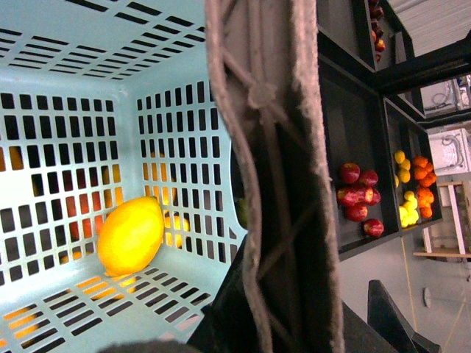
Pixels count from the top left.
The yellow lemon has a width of 73 millimeters.
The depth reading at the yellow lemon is 302 millimeters.
